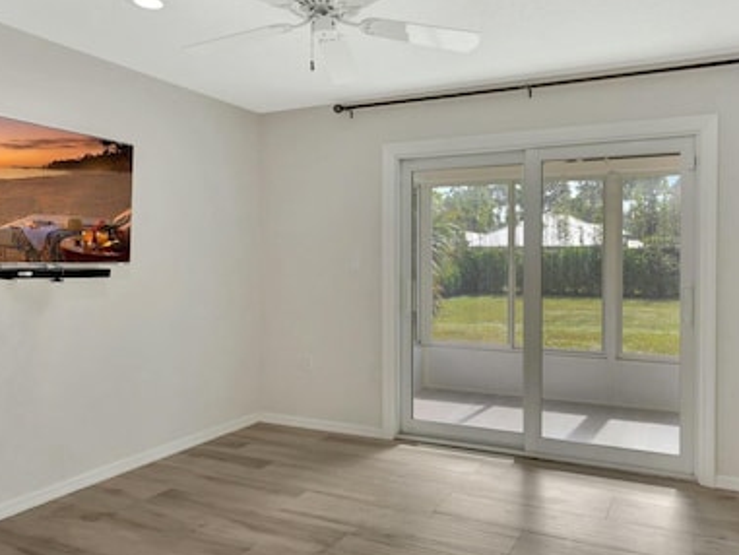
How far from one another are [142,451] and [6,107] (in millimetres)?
2222

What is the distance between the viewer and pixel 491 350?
13.1 ft

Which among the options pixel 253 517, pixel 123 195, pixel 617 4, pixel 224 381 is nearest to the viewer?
pixel 617 4

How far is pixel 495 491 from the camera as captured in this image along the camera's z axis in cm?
324

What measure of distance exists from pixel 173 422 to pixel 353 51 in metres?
2.79

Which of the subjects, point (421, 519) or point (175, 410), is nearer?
point (421, 519)

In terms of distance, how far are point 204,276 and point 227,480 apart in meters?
1.51

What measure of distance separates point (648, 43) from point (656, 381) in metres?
2.04

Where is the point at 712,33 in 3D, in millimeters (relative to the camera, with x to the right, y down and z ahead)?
(1846, -1306, 2828)

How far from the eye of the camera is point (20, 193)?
3.11m

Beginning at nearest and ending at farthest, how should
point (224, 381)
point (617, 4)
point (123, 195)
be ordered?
point (617, 4) < point (123, 195) < point (224, 381)

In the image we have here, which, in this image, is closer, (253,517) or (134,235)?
(253,517)

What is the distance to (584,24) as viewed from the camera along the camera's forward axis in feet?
9.11

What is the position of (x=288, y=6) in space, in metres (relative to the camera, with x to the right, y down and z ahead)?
(-0.31, -1.07, 2.24)

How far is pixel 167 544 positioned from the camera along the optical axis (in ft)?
9.18

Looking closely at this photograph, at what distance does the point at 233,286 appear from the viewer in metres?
4.58

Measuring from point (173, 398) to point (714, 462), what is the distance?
11.6ft

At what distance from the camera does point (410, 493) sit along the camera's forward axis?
326cm

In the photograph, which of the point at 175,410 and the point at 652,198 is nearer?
the point at 652,198

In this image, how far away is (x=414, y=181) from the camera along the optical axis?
4228 millimetres

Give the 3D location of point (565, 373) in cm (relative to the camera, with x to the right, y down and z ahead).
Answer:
(134, 65, 371)

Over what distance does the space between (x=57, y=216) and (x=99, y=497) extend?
63.3 inches

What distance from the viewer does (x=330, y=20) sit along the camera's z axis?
2.33m
